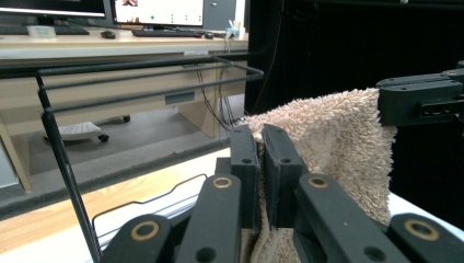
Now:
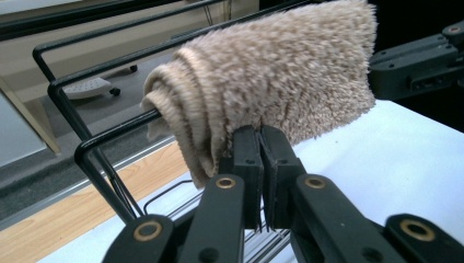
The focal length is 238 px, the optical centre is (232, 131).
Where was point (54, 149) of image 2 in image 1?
[25, 186]
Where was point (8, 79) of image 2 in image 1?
[3, 113]
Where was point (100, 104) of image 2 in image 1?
[85, 148]
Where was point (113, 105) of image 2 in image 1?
[98, 150]
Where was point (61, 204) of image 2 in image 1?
[16, 219]
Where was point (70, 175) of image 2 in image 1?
hidden
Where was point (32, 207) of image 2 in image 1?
out of view
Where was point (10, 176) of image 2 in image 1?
out of view
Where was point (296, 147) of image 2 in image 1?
hidden
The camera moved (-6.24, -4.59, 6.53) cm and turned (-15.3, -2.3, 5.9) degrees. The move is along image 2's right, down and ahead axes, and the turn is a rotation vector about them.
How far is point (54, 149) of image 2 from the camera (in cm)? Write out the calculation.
Match in image 1: (25, 186)
Lens distortion: small
Without the rotation = (25, 186) rotated by (15.3, 2.3, -5.9) degrees = (51, 140)
Disparity in y = 140 - 149 = -9 px, too small to triangulate
Depth ≈ 124.8 cm
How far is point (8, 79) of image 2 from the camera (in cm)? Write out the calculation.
Match in image 1: (3, 113)
Lens distortion: small
Without the rotation = (3, 113) rotated by (15.3, 2.3, -5.9) degrees = (8, 72)
Disparity in y = 72 - 79 = -7 px, too small to triangulate
Depth ≈ 100.4 cm
